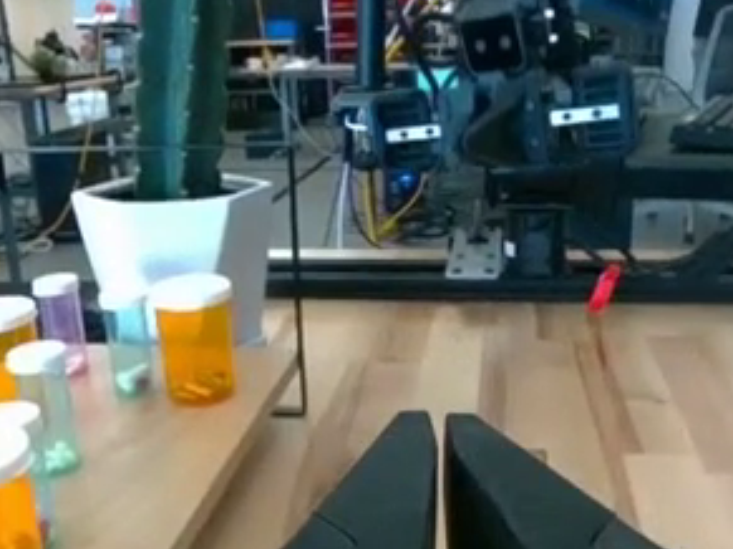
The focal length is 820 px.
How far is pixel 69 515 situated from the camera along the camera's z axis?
14.35 inches

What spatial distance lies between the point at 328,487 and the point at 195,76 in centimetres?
29.0

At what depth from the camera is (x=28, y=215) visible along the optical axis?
368.5 centimetres

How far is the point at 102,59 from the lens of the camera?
13.573 feet

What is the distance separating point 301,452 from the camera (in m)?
0.51

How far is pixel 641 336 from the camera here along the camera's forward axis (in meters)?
0.69

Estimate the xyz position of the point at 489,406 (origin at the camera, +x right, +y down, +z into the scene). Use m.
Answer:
(0.087, 0.094, 0.572)

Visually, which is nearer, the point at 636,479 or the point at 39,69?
the point at 636,479

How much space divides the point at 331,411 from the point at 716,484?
0.824 ft

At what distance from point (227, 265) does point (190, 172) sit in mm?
76

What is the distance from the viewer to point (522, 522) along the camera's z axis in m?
0.07

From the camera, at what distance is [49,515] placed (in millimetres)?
362

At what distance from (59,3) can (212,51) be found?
4.18m

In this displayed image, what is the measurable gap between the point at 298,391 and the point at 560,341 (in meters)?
0.23

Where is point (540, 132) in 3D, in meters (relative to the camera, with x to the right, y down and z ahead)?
(0.117, -0.096, 0.557)

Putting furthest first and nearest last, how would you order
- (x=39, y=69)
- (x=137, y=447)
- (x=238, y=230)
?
1. (x=39, y=69)
2. (x=238, y=230)
3. (x=137, y=447)

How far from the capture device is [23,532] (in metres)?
0.29

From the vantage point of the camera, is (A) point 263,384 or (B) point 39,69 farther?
(B) point 39,69

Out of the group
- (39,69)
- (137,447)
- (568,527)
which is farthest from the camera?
(39,69)

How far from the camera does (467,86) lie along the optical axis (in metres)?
0.58

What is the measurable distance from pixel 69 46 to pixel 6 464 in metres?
4.34

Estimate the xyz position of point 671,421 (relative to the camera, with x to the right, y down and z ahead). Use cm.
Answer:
(20.3, 9.9, 54.0)
